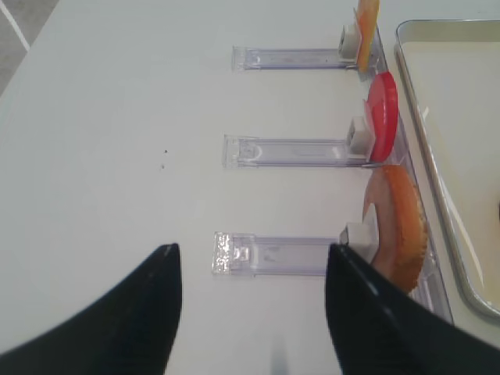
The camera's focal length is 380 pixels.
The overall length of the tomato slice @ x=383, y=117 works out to 8.0 cm.
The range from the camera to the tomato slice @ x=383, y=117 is 33.5 cm.
